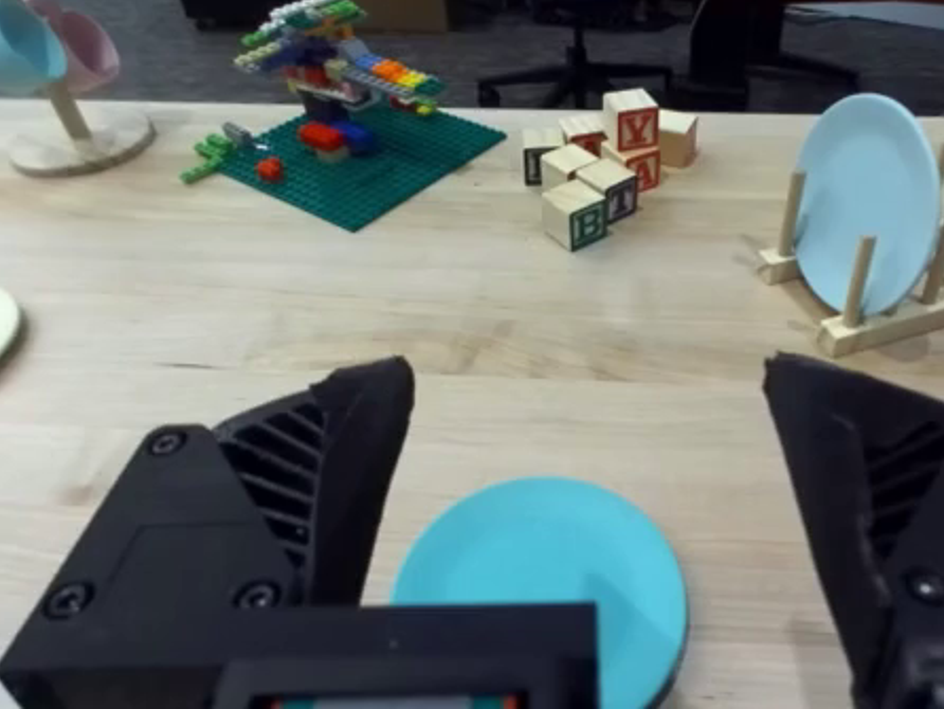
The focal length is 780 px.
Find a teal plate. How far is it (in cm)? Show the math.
Pixel: (538, 585)
Opposite edges: (439, 516), (687, 640)
Size in the image = √((687 − 439)² + (640 − 516)²) = 277 px
Physical size ≈ 11.4 cm
Depth = focal length × physical size / size in the image = 780 × 11.4 / 277 = 32.1 cm
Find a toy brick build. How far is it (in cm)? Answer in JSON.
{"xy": [333, 104], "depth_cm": 58.5}
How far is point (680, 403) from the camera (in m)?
0.388
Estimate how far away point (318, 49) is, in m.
0.541
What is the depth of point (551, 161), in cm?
51.6
